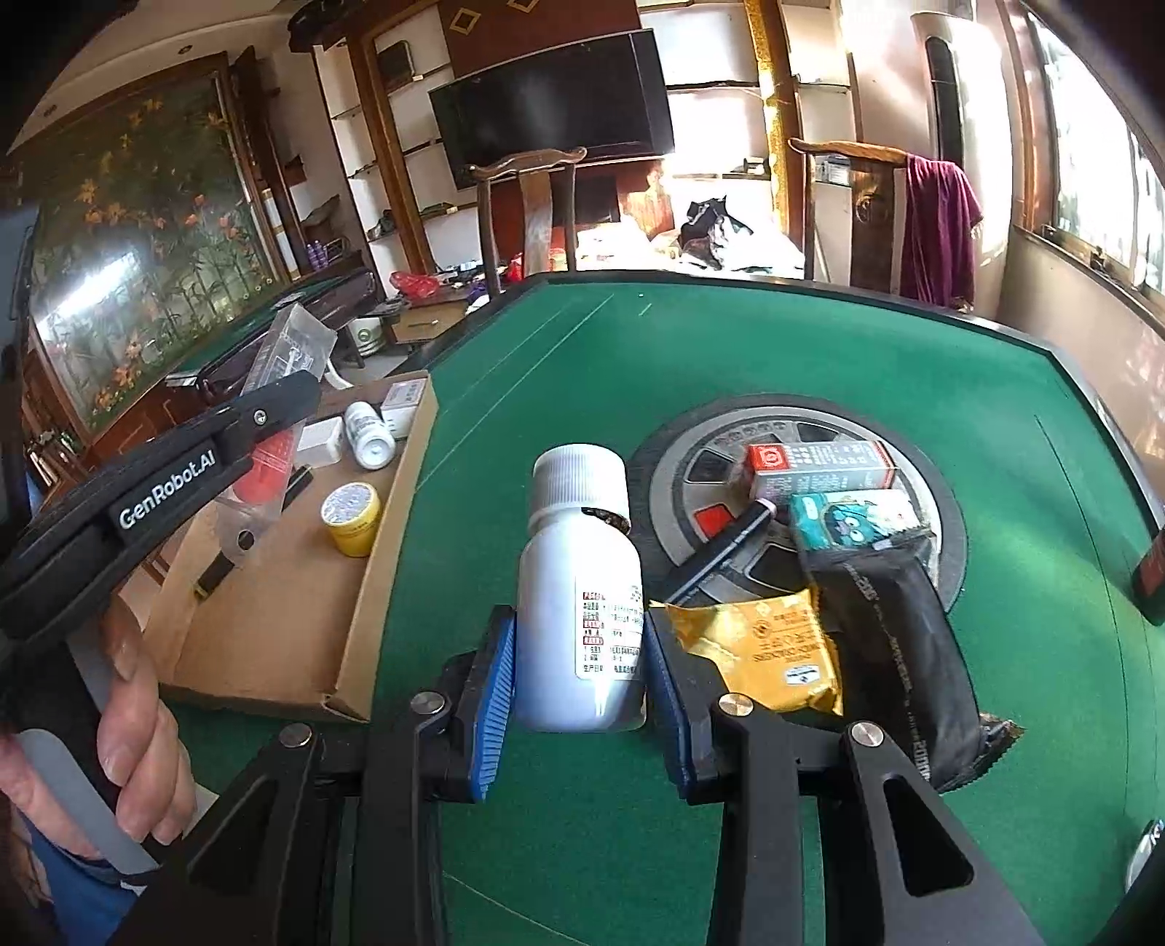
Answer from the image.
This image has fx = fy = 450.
[request] Work out which of the green felt table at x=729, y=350 and the yellow tin is closer to the camera.
[reply] the yellow tin
[request] Does the white bottle fit in 1.6 cm of space side to side? (Y/N)
[reply] N
[request] If you measured straight from the white bottle at x=579, y=583 to the round control dial at x=940, y=503 with a ruler, what would you get? Measure in centimeters.
[reply] approximately 27.4 cm
[request] Is the white bottle or is the round control dial the farther one from the camera?
[reply] the round control dial
